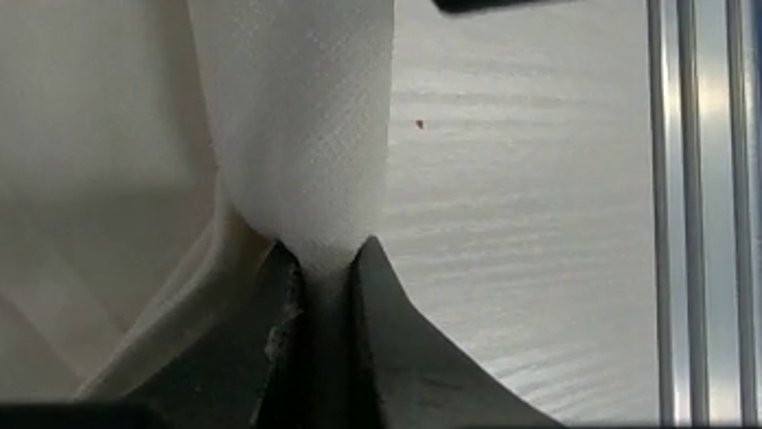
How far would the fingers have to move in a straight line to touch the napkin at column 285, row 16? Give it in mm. 42mm from the fingertips.
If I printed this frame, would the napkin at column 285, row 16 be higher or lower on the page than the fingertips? In the frame, the napkin at column 285, row 16 appears higher than the fingertips.
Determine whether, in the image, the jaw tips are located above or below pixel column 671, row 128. The jaw tips appear below pixel column 671, row 128 in the image.
